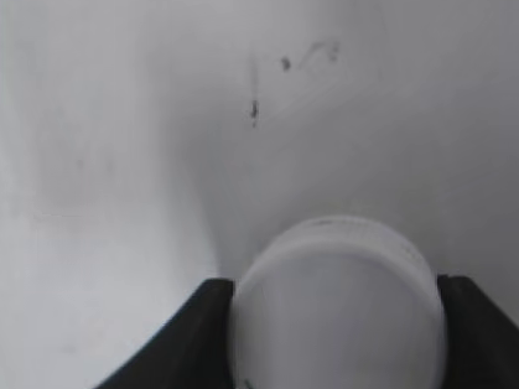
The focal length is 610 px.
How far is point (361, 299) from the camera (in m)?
0.105
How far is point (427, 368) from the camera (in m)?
0.104
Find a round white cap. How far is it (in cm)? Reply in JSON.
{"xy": [337, 333], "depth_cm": 10.6}
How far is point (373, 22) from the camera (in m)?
0.106
